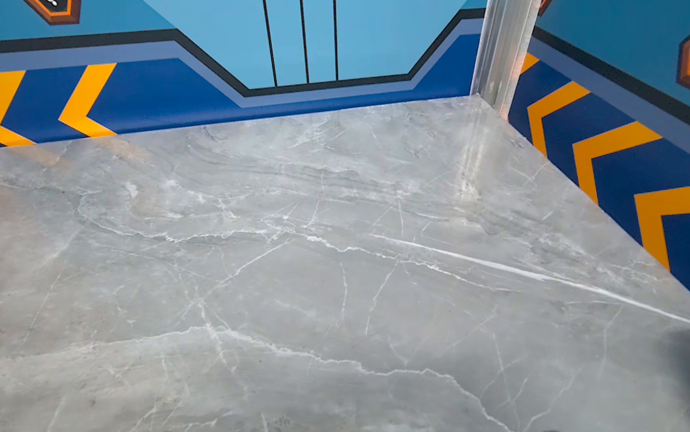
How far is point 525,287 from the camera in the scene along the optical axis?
0.238 metres

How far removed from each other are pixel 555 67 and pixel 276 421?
1.397 feet

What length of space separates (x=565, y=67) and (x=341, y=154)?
25.6 cm

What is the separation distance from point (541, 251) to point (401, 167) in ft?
0.464

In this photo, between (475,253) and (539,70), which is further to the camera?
(539,70)

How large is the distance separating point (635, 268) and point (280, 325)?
0.248 meters

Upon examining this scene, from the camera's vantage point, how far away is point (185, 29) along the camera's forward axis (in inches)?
15.41

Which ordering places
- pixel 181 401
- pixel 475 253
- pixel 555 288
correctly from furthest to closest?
pixel 475 253, pixel 555 288, pixel 181 401

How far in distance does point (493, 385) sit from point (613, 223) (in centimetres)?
18.2

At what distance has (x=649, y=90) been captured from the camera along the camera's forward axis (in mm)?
302

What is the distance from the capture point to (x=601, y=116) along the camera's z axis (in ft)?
1.150

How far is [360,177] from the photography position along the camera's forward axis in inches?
13.23

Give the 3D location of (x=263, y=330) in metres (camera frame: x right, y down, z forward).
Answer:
(-0.049, 0.065, 0.216)

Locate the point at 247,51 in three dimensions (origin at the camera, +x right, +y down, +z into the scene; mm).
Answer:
(-105, -164, 414)

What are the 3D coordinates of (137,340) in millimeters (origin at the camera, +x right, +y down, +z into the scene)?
(-122, 69, 214)

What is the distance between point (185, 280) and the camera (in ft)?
0.811

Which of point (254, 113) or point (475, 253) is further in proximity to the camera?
point (254, 113)

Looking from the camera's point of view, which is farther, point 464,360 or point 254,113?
point 254,113

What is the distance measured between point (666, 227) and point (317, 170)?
303mm

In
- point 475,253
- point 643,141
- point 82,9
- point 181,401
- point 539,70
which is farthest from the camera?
point 539,70

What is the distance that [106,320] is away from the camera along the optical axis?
225 mm

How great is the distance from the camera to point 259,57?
420 mm

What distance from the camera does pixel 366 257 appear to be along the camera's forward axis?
0.854ft
